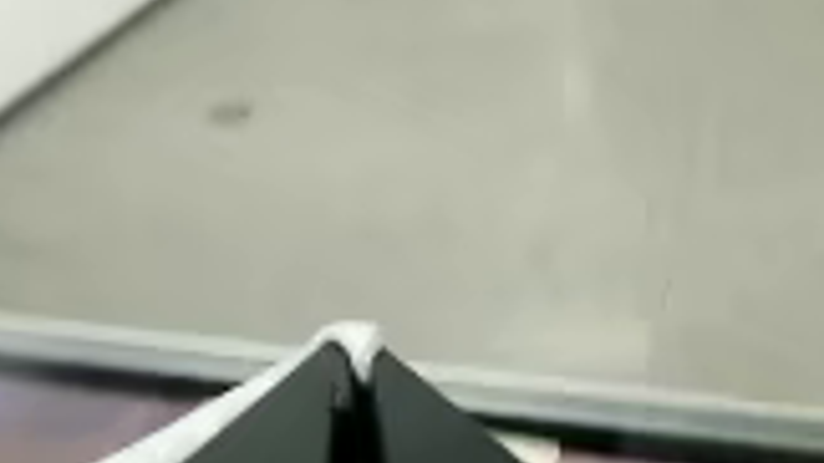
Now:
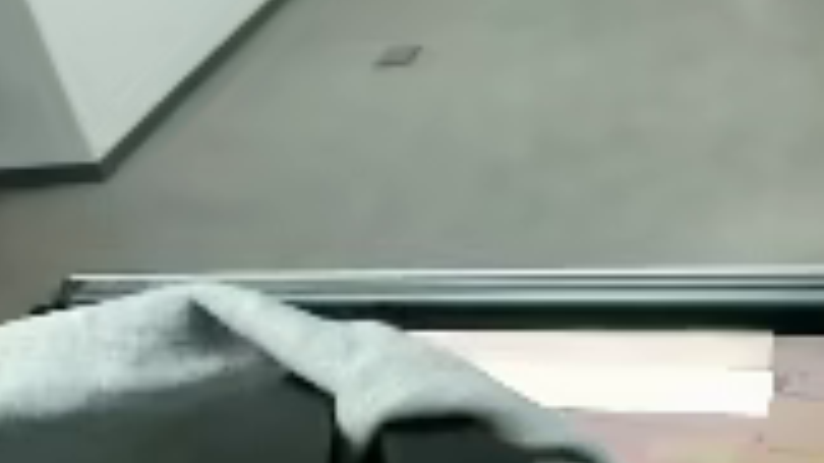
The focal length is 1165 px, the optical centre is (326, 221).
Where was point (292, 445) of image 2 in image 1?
on the gripper
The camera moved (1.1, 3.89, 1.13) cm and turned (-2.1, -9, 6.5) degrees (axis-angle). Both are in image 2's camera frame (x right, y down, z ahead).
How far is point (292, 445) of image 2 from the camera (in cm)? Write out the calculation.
Match in image 1: it moves with the camera, so can't triangulate
Depth by eye ≈ 15.0 cm
